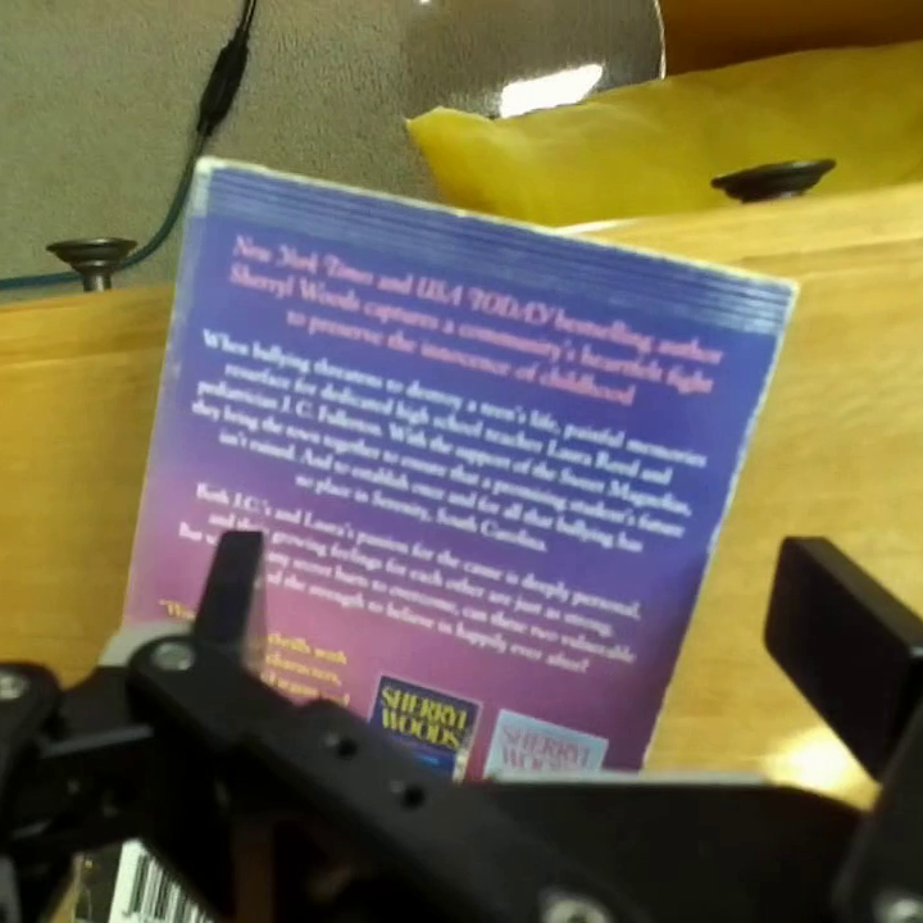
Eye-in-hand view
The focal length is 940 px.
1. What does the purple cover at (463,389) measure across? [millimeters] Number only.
102
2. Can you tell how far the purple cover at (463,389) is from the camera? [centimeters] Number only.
16.4
